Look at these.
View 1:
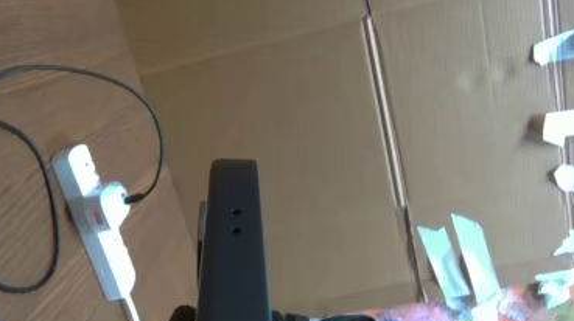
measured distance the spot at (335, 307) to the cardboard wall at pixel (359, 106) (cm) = 44.9
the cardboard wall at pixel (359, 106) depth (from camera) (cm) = 97.1
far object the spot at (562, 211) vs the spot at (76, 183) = spot at (562, 211)
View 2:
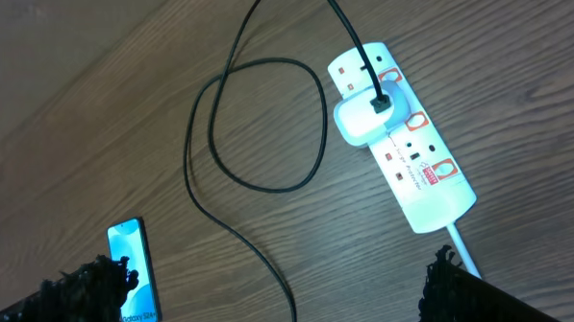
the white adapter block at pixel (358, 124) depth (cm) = 30.7
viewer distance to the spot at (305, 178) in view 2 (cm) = 38.1
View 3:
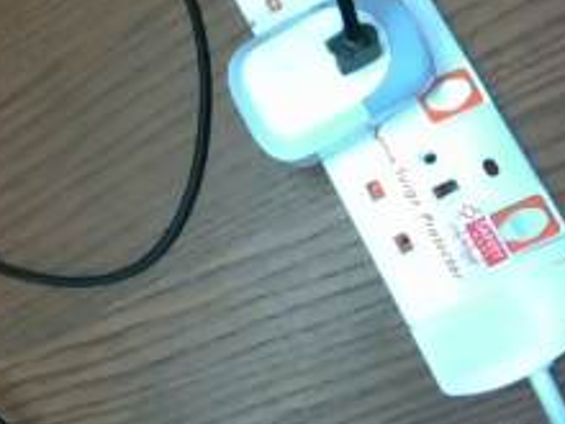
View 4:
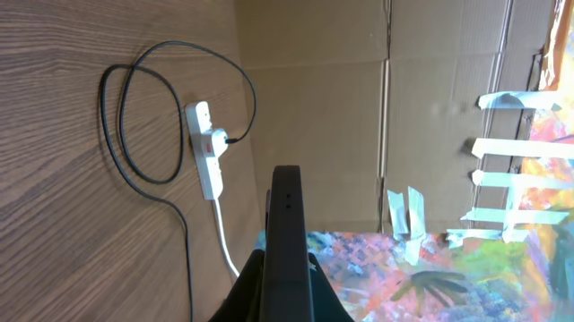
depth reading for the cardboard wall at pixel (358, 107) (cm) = 90.0
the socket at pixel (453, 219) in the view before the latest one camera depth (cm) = 33.0
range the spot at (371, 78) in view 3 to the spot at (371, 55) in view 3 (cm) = 0.8
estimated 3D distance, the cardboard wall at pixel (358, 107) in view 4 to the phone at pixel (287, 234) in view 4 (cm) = 86.5
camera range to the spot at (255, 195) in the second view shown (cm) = 40.6
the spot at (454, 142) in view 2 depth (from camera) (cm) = 32.2
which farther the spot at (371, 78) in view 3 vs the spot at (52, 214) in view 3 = spot at (52, 214) in view 3
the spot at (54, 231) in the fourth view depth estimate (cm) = 28.6
